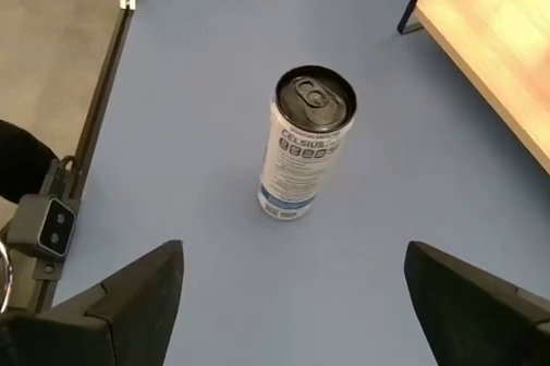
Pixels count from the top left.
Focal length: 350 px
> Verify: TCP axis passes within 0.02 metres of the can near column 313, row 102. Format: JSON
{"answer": false}
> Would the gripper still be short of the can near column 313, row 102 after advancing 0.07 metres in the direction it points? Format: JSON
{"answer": true}
